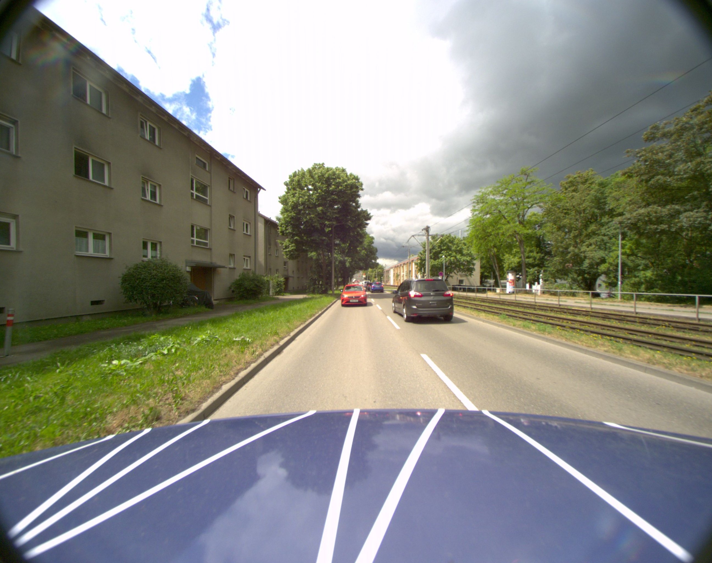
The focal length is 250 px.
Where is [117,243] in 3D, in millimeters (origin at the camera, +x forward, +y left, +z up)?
(10143, 9717, 1647)

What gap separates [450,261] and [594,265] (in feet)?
82.6

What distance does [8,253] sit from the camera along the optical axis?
7244 millimetres

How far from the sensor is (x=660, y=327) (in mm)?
9313

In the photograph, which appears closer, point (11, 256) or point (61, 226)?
point (11, 256)

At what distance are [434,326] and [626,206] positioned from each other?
19.2m

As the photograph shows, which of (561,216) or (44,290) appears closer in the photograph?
(44,290)

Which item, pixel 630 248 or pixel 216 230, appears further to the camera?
pixel 630 248

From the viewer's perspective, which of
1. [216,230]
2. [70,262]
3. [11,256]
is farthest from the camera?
[216,230]

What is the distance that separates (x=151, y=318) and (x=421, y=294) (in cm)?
1036

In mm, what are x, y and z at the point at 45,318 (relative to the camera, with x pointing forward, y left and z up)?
(7918, 9882, -1068)

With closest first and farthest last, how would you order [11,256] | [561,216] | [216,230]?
[11,256]
[216,230]
[561,216]

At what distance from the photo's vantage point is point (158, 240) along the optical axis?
11.9 metres

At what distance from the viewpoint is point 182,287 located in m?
10.2

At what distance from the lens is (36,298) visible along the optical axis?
7741mm

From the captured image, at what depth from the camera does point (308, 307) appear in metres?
13.0

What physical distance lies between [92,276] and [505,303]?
925 inches

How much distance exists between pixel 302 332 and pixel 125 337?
4.74 metres

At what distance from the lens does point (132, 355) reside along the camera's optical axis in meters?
4.94

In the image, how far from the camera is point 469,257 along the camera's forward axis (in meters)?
49.4

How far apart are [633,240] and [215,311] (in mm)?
30395

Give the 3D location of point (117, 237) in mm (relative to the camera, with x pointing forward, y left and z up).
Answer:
(10109, 9682, 1904)

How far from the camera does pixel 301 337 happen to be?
778cm
